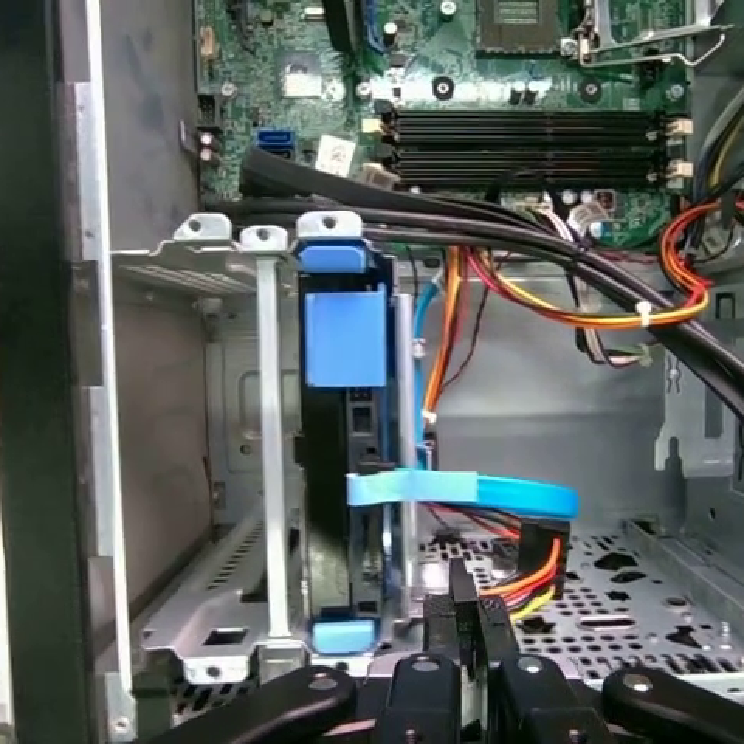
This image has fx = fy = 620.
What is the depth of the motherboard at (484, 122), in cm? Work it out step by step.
Real size ≈ 22.6 cm
Opposite edges: (199, 122), (662, 122)
Apparent size = 662 - 199 = 463 px
Distance from the camera = focal length × real size / apparent size = 620 × 22.6 / 463 = 30.3 cm
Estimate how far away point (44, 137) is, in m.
0.145
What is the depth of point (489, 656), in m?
0.121
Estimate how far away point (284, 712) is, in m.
0.098
